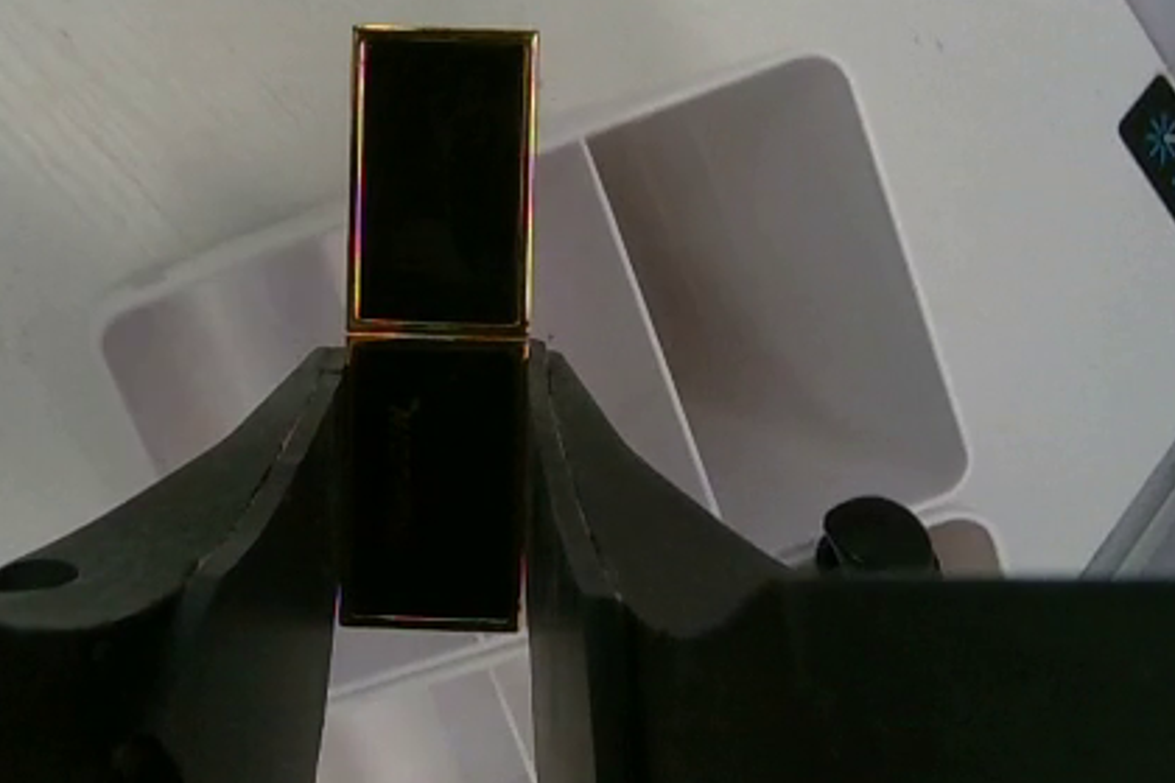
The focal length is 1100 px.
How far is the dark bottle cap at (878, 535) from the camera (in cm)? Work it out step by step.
Actual span ≈ 1.9 cm
Endpoints: (821, 535), (927, 535)
Apparent span = 927 - 821 = 106 px
Depth = focal length × actual span / apparent span = 1100 × 1.9 / 106 = 19.7 cm
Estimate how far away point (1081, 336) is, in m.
0.412
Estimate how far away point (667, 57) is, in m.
0.345
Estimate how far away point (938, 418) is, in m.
0.221
